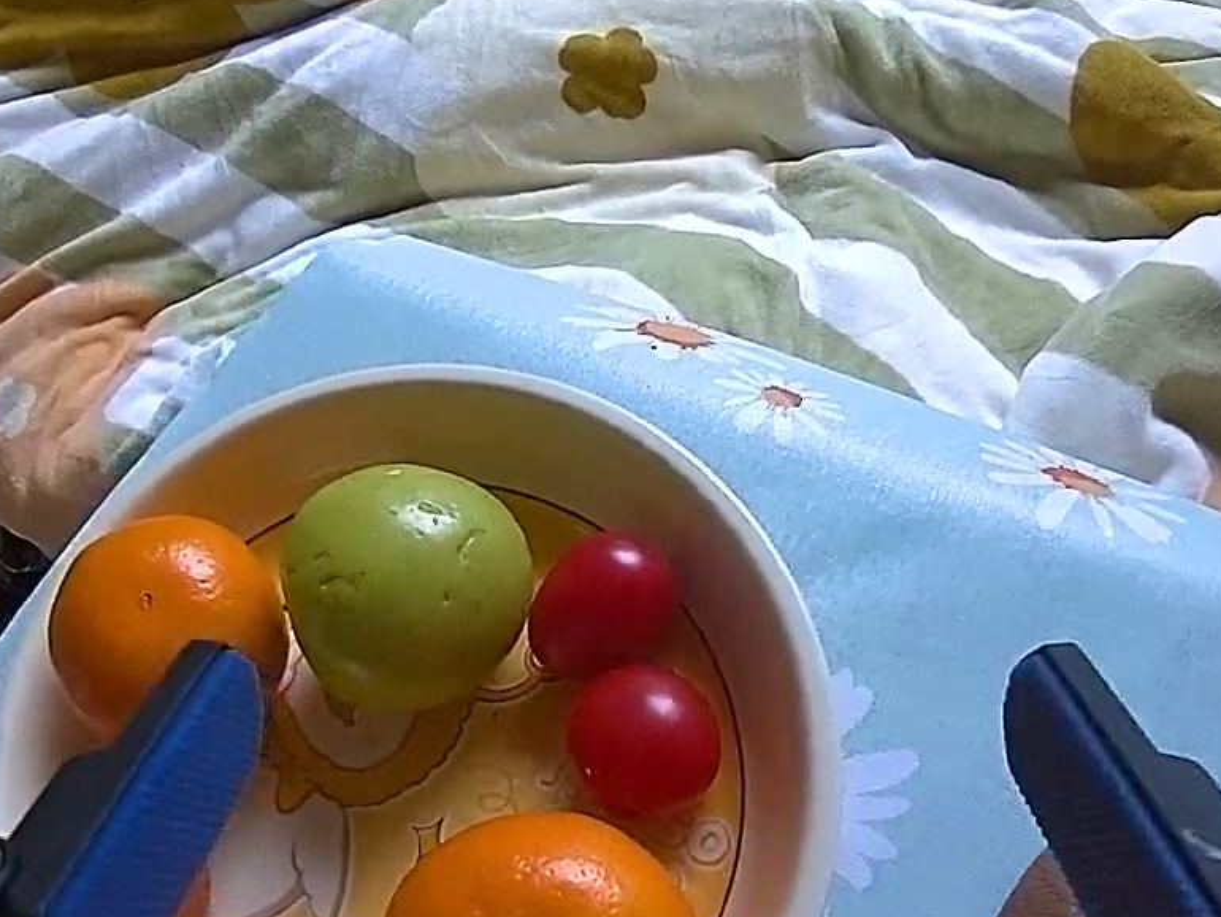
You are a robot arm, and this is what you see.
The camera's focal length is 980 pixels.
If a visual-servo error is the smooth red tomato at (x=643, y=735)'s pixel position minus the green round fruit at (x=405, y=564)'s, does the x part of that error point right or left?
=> Right
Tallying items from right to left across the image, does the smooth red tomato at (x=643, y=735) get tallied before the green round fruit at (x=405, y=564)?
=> Yes
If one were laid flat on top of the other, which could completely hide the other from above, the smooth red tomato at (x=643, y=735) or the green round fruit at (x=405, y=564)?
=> The green round fruit
